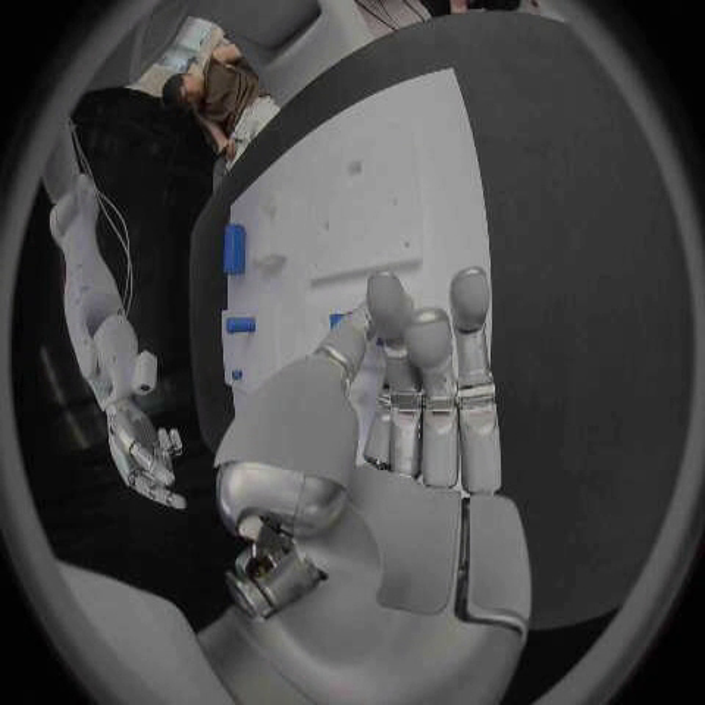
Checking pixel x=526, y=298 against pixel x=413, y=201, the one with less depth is pixel x=526, y=298.
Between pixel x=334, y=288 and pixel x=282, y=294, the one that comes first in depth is pixel x=334, y=288.
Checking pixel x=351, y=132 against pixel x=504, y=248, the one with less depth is pixel x=504, y=248.
